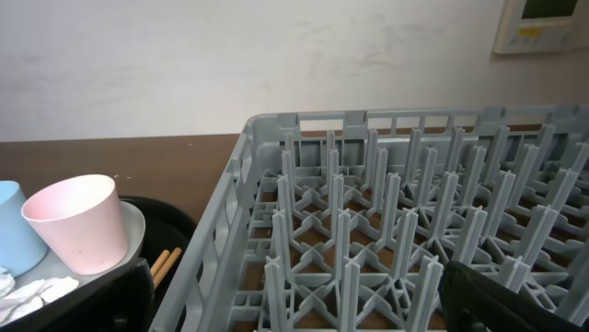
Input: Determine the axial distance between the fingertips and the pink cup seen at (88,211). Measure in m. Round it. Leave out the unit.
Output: 0.15
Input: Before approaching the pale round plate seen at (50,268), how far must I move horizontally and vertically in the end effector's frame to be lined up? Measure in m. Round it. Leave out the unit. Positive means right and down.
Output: [-0.27, 0.17]
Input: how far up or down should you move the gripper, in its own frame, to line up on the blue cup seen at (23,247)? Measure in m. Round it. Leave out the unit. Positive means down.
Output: 0.14
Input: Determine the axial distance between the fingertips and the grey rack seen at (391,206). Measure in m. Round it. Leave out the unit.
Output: 0.19
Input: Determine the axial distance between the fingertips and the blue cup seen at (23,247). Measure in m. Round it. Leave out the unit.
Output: 0.17
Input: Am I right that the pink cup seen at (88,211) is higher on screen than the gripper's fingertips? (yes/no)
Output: Yes
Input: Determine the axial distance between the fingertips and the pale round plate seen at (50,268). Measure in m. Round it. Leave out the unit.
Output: 0.18
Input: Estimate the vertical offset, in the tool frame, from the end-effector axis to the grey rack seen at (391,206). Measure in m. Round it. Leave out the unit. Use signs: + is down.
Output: 0.09
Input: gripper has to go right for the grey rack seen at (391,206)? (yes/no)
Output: Yes
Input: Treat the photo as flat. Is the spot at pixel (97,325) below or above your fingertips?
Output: Below
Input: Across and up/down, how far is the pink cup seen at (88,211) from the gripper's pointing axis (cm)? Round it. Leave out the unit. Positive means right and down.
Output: [-19, 8]
